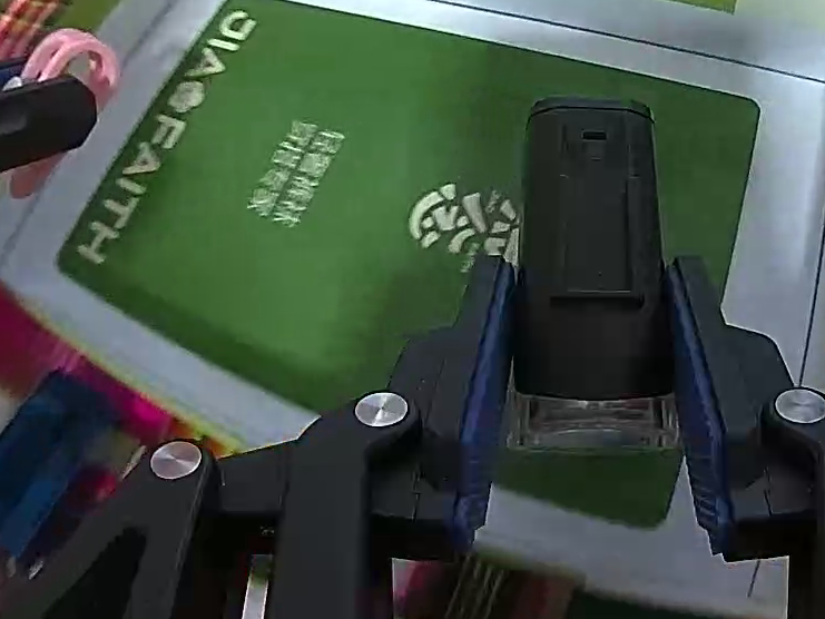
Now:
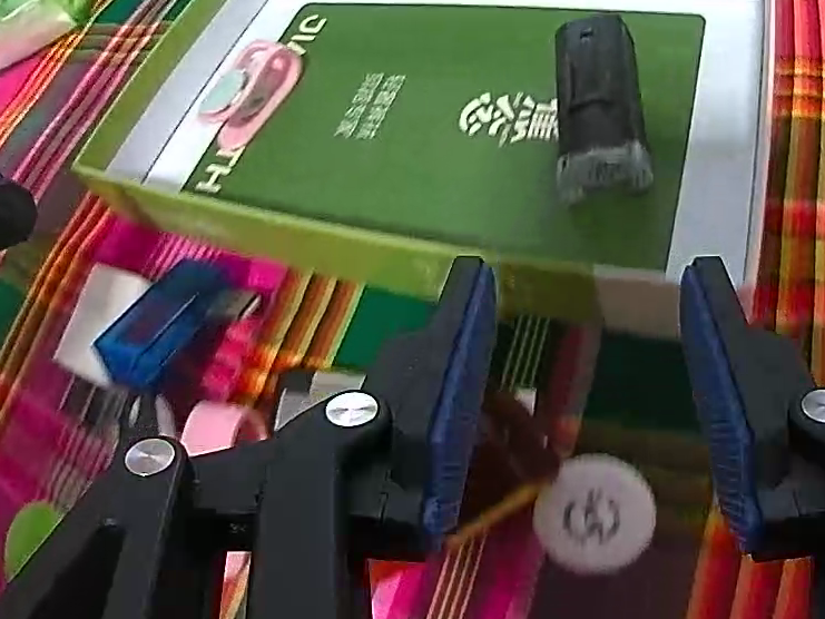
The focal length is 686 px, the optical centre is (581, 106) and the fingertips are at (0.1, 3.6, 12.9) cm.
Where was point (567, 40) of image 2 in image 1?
[570, 138]
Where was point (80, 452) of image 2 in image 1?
out of view
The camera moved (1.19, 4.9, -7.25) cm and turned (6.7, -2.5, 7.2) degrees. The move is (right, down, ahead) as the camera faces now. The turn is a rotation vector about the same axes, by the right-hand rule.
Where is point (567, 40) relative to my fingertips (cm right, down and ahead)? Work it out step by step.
Match in image 1: (570, 138)
Lens distortion: small
With the camera's turn undone = (570, 138) rotated by (-6.7, 2.5, -7.2) degrees = (609, 218)
Shift in y = 218 − 40 = 178 px
Pixels from centre = 218 − 106 = 112 px
Depth = (focal length × move down − pixels from centre × move ahead) ÷ shift = (686 × 4.9 − 112 × (-7.25)) ÷ 178 = (3361.4 − (-812)) ÷ 178 = 4173.4 ÷ 178 = 23.4 cm
Right of the camera = (x − centre x) × depth ÷ focal length = (567 − 581) × 23.4 ÷ 686 = -0.5 cm
Down from the camera = (y − centre y) × depth ÷ focal length = (40 − 106) × 23.4 ÷ 686 = -2.3 cm
From the fingertips = (right, down, depth) − fingertips = (-0.5, -2.3, 23.4) − (0.1, 3.6, 12.9) = (-0.6, -5.9, 10.5) cm
Is that point where the fingertips would close? no
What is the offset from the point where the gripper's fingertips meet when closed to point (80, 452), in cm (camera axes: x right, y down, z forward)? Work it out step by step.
Match in image 1: out of view, so can't triangulate
Estimated depth ≈ 16.2 cm
Right of the camera ≈ -16.8 cm
Down from the camera ≈ 11.6 cm
From the fingertips = (right, down, depth) − fingertips = (-16.8, 11.6, 16.2) − (0.1, 3.6, 12.9) = (-16.9, 8.0, 3.3) cm
Is that point where the fingertips would close? no
